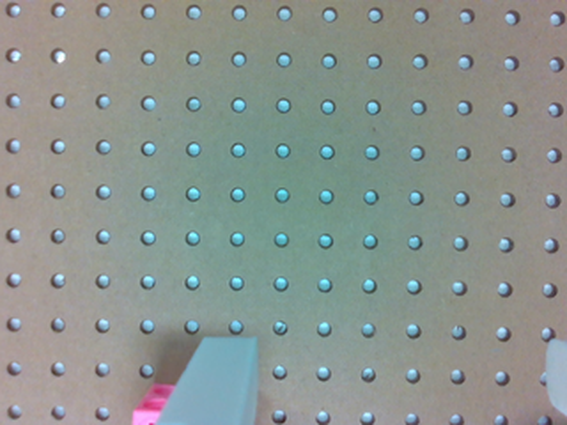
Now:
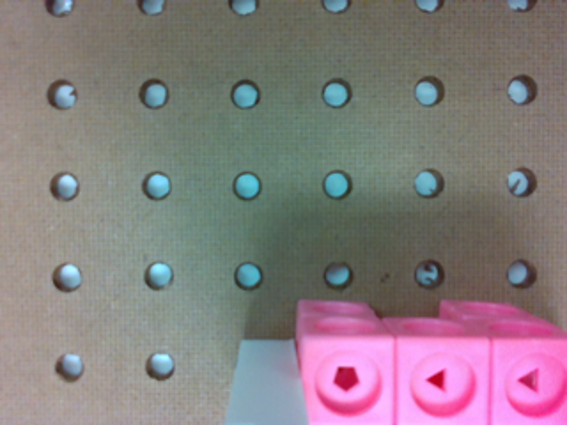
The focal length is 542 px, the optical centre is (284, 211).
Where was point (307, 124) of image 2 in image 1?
[177, 297]
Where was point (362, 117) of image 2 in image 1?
[204, 294]
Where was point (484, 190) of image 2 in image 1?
[262, 331]
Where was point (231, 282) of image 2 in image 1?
[138, 373]
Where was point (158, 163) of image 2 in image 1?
[103, 315]
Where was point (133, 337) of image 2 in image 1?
[89, 399]
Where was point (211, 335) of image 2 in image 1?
[127, 399]
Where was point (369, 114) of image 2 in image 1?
[207, 293]
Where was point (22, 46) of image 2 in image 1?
[38, 257]
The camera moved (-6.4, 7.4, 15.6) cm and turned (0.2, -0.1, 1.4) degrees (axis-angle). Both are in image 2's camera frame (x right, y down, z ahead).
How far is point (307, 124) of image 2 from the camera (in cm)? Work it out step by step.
Same point in image 1: (177, 297)
Lens distortion: small
Without the rotation = (177, 297) rotated by (-0.2, 0.1, -1.4) degrees = (180, 301)
Shift in y = 301 − 124 = 177 px
Pixels from centre = 301 − 211 = 90 px
Depth = (focal length × move down − pixels from centre × move ahead) / shift = (542 × 7.4 − 90 × 15.6) / 177 = (4010.8 − 1404) / 177 = 2606.8 / 177 = 14.7 cm
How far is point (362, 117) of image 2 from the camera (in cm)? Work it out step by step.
Same point in image 1: (204, 294)
Lens distortion: small
Without the rotation = (204, 294) rotated by (-0.2, 0.1, -1.4) degrees = (207, 298)
Shift in y = 298 − 117 = 181 px
Pixels from centre = 298 − 211 = 87 px
Depth = (focal length × move down − pixels from centre × move ahead) / shift = (542 × 7.4 − 87 × 15.6) / 181 = (4010.8 − 1357.2) / 181 = 2653.6 / 181 = 14.7 cm
